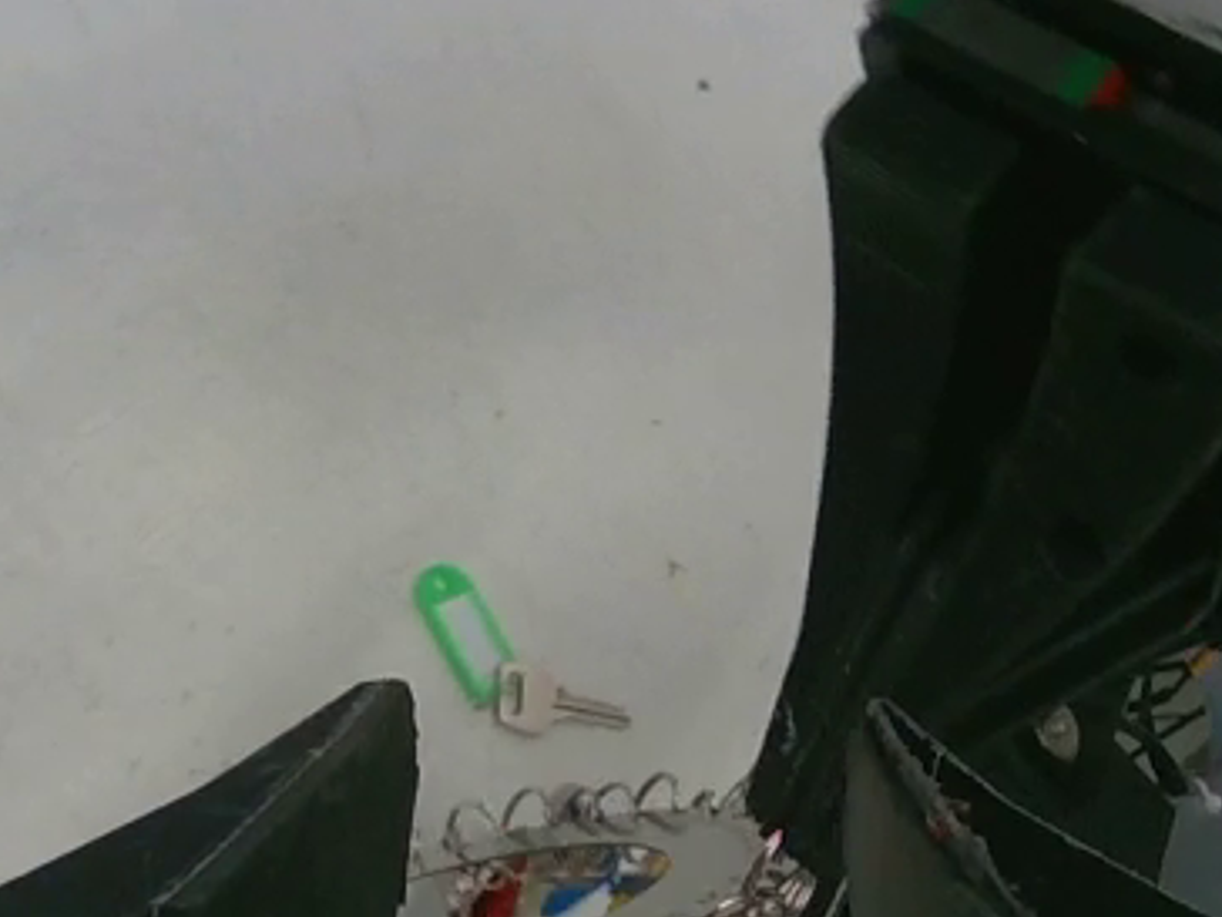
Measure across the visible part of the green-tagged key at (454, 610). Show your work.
Physical size ~ 4.3 cm
Opposite edges: (430, 566), (495, 683)
Size in pixels = sqrt((495 - 430)**2 + (683 - 566)**2) = 134 px
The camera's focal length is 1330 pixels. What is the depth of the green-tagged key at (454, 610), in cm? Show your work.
Distance from the camera = focal length * physical size / size in pixels = 1330 * 4.3 / 134 = 42.7 cm
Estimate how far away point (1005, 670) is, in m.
0.173
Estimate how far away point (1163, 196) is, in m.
0.131
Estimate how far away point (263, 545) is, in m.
0.395
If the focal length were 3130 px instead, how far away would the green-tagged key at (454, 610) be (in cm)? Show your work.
Distance from the camera = focal length * physical size / size in pixels = 3130 * 4.3 / 134 = 100.4 cm
